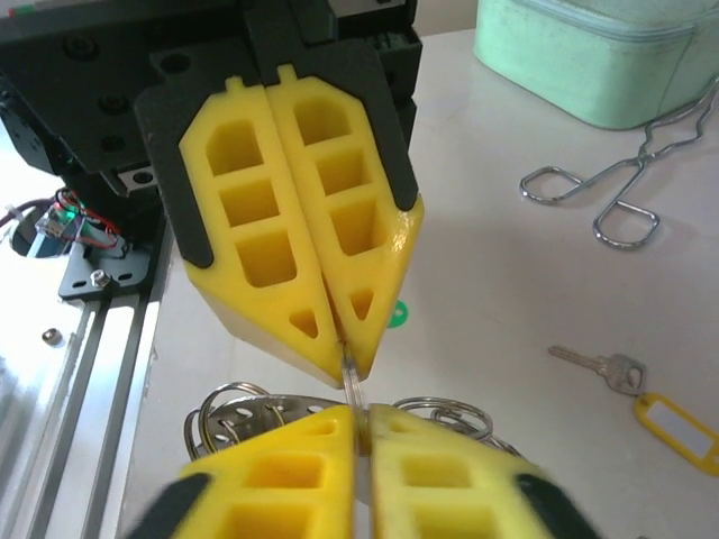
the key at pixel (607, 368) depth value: 0.257 m
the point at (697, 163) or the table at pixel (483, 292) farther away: The point at (697, 163)
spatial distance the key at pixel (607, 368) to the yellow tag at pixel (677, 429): 0.044 m
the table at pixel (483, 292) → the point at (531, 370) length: 0.062 m
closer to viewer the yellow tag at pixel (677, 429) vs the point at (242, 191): The point at (242, 191)
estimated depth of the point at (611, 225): 0.328 m
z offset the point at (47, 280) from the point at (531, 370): 0.087 m
